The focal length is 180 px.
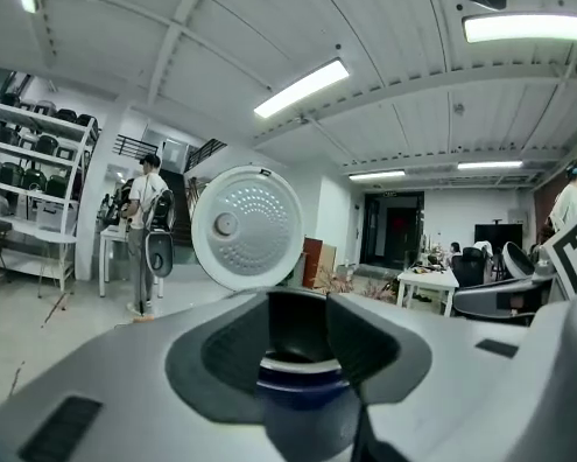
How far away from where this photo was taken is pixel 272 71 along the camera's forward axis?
1546mm

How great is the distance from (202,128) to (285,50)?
1983mm

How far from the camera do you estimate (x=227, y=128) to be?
287.0 cm

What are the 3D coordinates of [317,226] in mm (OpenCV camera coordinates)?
(599, -79, 3582)

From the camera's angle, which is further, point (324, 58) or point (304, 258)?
point (304, 258)

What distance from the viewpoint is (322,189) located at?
141.33 inches

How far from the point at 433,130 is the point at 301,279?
3556 mm

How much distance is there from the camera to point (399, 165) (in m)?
3.053

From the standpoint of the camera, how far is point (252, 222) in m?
0.371

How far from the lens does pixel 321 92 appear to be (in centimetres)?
178.6

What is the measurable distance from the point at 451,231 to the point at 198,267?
606.7 centimetres

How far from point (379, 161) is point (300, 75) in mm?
2595

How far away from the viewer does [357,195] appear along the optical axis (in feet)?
15.326

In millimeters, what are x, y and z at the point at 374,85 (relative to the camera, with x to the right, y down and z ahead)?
(992, -1660, 1484)

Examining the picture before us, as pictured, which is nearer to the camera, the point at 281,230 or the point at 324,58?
the point at 281,230

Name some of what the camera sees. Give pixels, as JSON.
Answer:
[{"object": "cooker", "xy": [296, 393]}]

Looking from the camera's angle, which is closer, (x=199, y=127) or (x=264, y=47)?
(x=264, y=47)

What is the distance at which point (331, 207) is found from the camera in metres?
3.879
